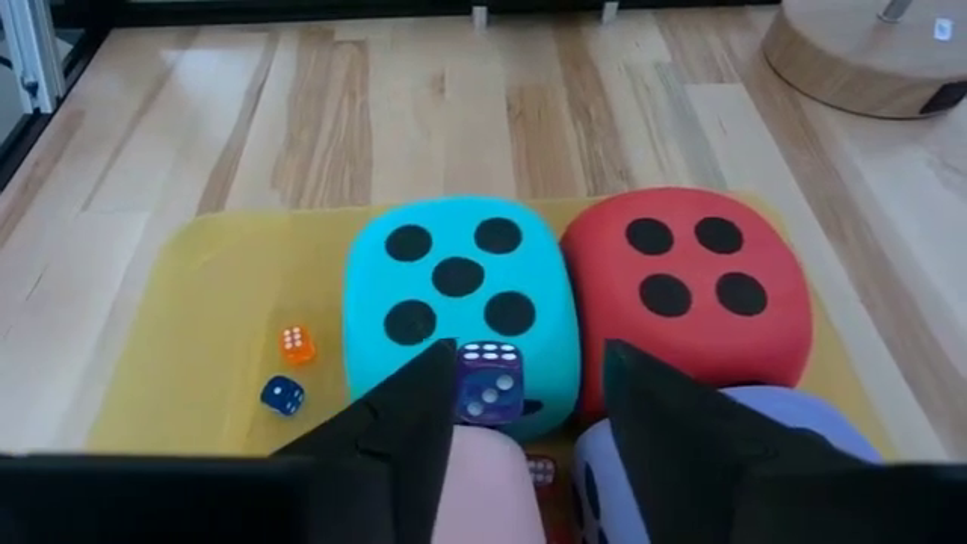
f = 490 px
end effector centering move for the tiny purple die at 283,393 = 10.0 centimeters to the left; 7.1 centimeters down
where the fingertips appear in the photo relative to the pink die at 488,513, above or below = above
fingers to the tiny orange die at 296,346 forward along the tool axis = 10.7 centimeters
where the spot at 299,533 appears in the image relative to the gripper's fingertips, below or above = below
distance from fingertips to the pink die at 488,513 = 4.9 centimeters
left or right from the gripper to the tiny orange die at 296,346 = left
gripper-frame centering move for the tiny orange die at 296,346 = 9.9 centimeters to the left; 5.7 centimeters down
